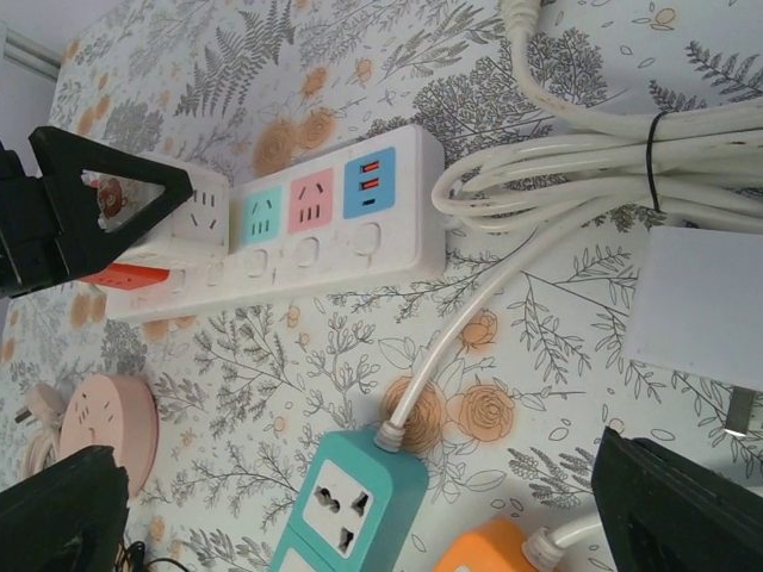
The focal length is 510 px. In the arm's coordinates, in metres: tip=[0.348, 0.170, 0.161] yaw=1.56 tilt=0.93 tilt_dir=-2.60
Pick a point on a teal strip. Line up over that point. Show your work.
Teal strip: at (354, 501)
Spot straight below the gripper: (585, 461)
Gap right in the picture ≈ -0.099 m
Gap up in the picture ≈ -0.018 m
Picture right, in the arm's axes = (cos(yaw), sin(yaw)) = (cos(1.56), sin(1.56)) = (0.011, 1.000)
Picture up, in the arm's axes = (-sin(yaw), cos(yaw)) = (-1.000, 0.011)
Move = gap right × picture right + gap up × picture up = -0.099 × (0.011, 1.000) + (-0.018) × (-1.000, 0.011) = (0.017, -0.099) m
Target = tip + move = (0.348, 0.170) + (0.017, -0.099) = (0.365, 0.071) m
Distance to move = √(0.017² + (-0.099)²) = 0.100 m
Lined up to begin with (within 0.02 m)? 0.100 ≥ 0.02, so no
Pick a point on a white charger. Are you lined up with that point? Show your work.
White charger: at (723, 309)
Spot straight below the gripper: (585, 461)
Gap right in the picture ≈ 0.057 m
Gap up in the picture ≈ 0.049 m
Picture right, in the arm's axes = (cos(yaw), sin(yaw)) = (cos(1.56), sin(1.56)) = (0.011, 1.000)
Picture up, in the arm's axes = (-sin(yaw), cos(yaw)) = (-1.000, 0.011)
Move = gap right × picture right + gap up × picture up = 0.057 × (0.011, 1.000) + 0.049 × (-1.000, 0.011) = (-0.048, 0.058) m
Target = tip + move = (0.348, 0.170) + (-0.048, 0.058) = (0.300, 0.228) m
Distance to move = √((-0.048)² + 0.058²) = 0.075 m
Lined up (within 0.02 m)? 0.075 ≥ 0.02, so no
